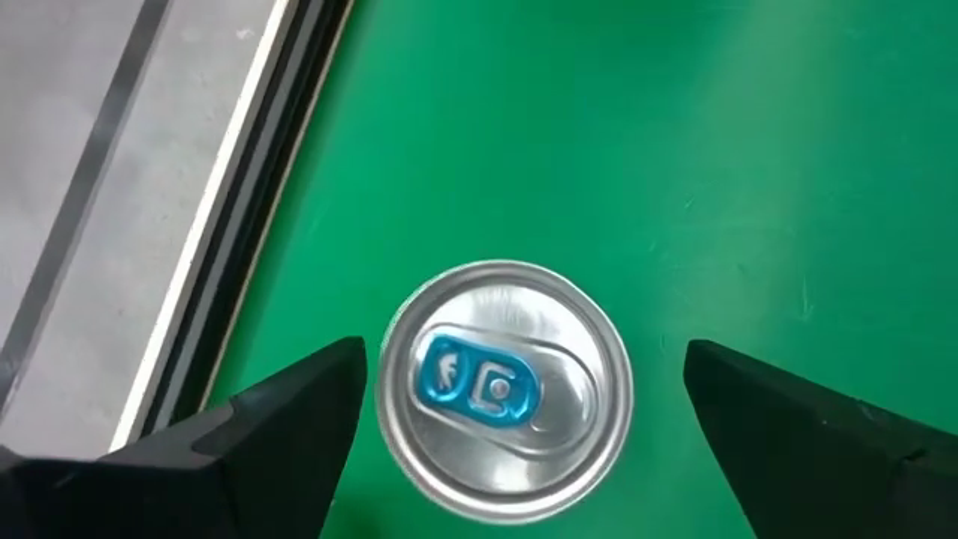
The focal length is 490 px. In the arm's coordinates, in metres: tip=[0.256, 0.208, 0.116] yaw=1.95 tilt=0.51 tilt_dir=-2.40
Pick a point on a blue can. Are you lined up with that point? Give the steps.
Blue can: pixel (506, 397)
Spot straight below the gripper: (528, 358)
Error right in the image: about -0.003 m
Error up in the image: about -0.007 m
Image right, in the arm's axes = (cos(yaw), sin(yaw)) = (cos(1.95), sin(1.95)) = (-0.370, 0.929)
Image up, in the arm's axes = (-sin(yaw), cos(yaw)) = (-0.929, -0.370)
Move = error right * image right + error up * image up = -0.003 * (-0.370, 0.929) + (-0.007) * (-0.929, -0.370) = (0.008, 0.000) m
Goal = tip + move = (0.256, 0.208) + (0.008, 0.000) = (0.264, 0.208) m
Distance to move = sqrt(0.008^2 + 0.000^2) = 0.008 m
Lined up (within 0.02 m)? 0.008 < 0.02, so yes
